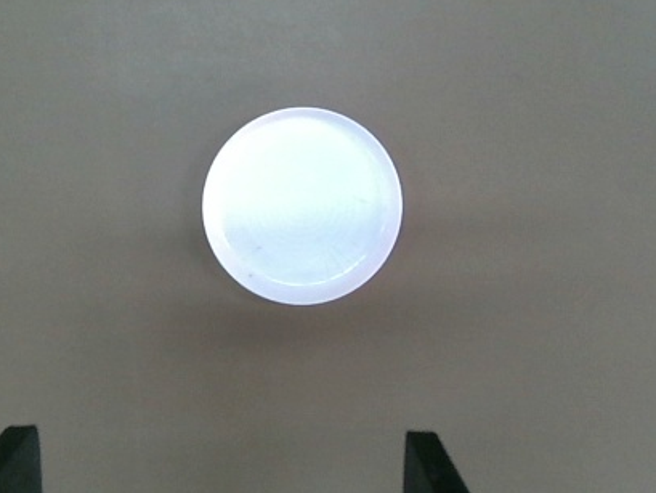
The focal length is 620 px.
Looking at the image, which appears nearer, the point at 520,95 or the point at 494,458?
the point at 520,95

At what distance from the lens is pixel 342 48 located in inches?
22.27

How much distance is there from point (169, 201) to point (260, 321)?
14.8 centimetres

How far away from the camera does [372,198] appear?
23.42 inches

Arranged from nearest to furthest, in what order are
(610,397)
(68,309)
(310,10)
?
(310,10) < (68,309) < (610,397)

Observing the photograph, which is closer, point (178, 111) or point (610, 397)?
point (178, 111)

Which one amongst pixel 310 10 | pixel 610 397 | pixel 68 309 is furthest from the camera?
pixel 610 397

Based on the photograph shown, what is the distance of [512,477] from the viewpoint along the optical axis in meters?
0.668

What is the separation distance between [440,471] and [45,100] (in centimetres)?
53.9

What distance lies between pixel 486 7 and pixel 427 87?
0.088 m

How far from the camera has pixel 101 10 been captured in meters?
0.539

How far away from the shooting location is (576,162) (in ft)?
1.986

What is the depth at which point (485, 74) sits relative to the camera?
1.908ft

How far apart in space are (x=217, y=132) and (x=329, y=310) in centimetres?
20.4

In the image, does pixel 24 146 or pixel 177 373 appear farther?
pixel 177 373

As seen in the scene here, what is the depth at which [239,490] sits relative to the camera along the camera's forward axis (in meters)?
0.647

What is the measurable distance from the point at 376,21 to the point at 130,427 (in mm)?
464

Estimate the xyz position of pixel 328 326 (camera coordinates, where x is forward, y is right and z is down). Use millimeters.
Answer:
(619, -1, 78)

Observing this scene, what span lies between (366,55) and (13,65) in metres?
0.327

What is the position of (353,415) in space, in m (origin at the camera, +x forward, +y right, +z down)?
(0.640, 0.024, 0.170)

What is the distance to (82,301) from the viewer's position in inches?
23.33

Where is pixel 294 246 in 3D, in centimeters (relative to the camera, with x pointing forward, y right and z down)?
(59.9, -3.3, -0.1)

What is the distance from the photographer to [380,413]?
2.106 feet
